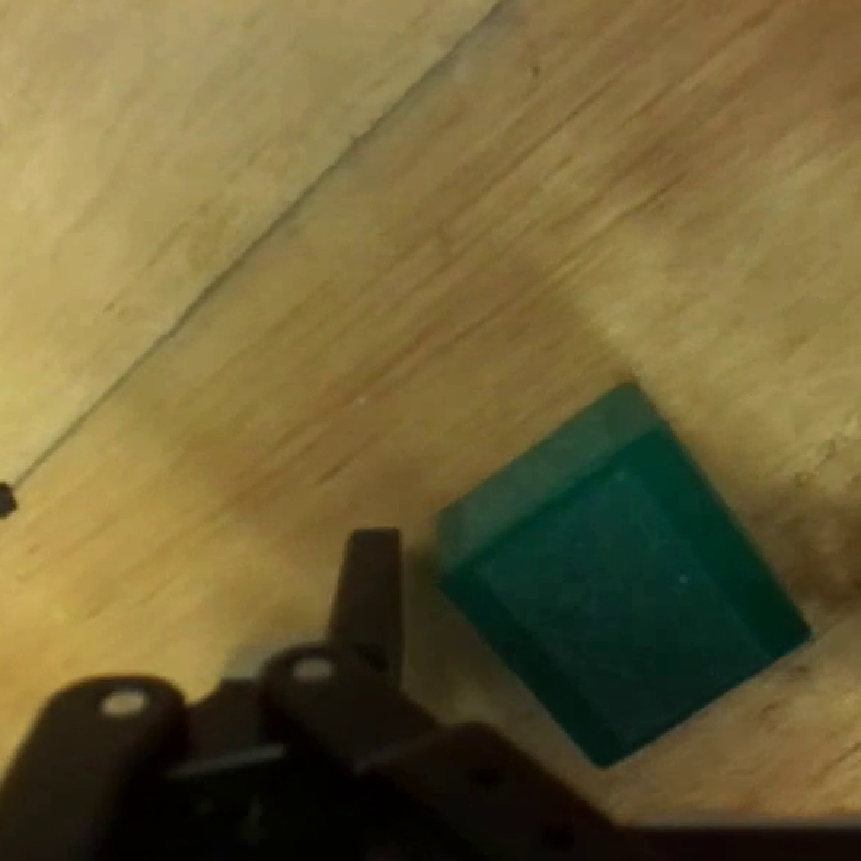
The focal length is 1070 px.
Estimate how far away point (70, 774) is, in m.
0.10
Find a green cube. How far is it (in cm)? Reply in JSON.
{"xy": [622, 583], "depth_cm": 14.8}
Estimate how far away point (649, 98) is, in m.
0.15
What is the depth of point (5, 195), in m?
0.15
